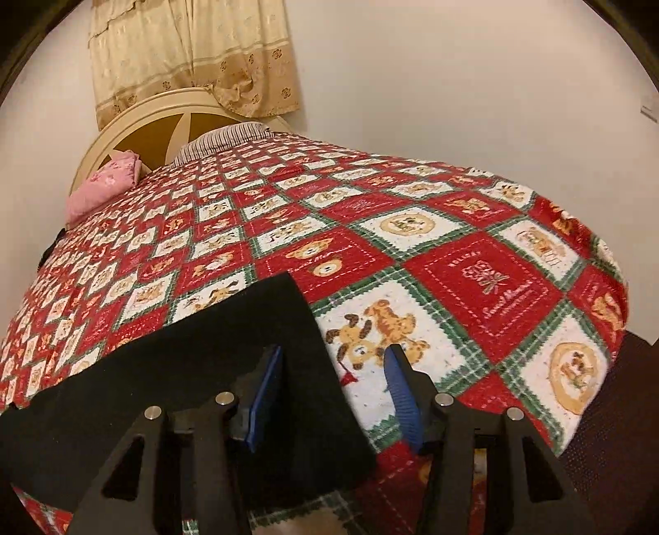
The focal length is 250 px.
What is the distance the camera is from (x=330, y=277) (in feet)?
0.603

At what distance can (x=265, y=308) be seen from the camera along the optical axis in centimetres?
15.5

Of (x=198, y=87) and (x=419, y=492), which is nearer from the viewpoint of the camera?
(x=419, y=492)

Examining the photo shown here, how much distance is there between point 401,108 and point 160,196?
127.7 centimetres

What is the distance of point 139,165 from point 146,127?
29.5 centimetres

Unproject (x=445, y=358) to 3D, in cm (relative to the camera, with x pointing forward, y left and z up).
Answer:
(12.2, -6.0, -4.0)

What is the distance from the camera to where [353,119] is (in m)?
1.590

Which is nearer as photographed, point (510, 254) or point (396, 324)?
point (396, 324)

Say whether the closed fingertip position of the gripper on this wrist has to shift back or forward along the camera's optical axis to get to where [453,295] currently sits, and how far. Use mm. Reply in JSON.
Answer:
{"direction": "forward", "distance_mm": 23}

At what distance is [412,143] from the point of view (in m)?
1.217

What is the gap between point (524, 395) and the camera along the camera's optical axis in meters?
0.095

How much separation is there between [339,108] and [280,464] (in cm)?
208.0

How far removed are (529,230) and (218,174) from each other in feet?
2.775

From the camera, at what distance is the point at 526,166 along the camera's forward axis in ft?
2.221

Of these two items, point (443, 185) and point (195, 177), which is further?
point (195, 177)

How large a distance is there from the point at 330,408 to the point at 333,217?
0.755 feet

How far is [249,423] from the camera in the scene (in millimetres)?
65

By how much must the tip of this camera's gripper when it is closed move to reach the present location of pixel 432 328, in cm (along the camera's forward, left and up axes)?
(0.7, -5.7, 1.0)

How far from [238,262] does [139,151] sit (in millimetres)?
1758

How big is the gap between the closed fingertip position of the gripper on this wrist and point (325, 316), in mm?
32

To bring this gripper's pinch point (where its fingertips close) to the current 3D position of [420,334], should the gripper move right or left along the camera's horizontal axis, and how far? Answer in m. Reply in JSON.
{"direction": "right", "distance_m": 0.049}

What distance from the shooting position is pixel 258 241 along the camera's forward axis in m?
0.289

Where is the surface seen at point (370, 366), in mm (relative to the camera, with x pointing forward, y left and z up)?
(126, -20, -43)

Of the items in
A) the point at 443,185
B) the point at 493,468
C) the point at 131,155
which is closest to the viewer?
the point at 493,468

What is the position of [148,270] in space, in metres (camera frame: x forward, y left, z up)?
(0.316, 0.283, 0.018)

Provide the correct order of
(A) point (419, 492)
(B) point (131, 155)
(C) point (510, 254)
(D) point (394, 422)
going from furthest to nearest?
(B) point (131, 155), (C) point (510, 254), (D) point (394, 422), (A) point (419, 492)

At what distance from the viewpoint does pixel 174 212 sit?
541 mm
